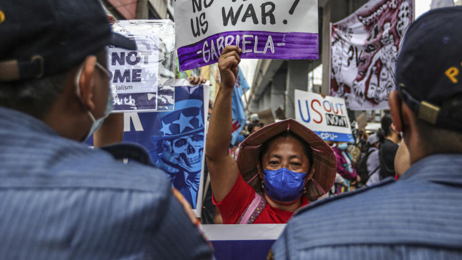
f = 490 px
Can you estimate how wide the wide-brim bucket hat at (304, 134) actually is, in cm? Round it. 34 centimetres
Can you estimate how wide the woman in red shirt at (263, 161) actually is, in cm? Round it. 40 centimetres
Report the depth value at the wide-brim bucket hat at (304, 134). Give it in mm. 1720 millimetres
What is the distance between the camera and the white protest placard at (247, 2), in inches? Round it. 69 inches
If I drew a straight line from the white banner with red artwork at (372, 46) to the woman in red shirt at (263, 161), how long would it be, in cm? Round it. 210 centimetres
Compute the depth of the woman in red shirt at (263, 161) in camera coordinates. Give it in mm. 1731 millimetres
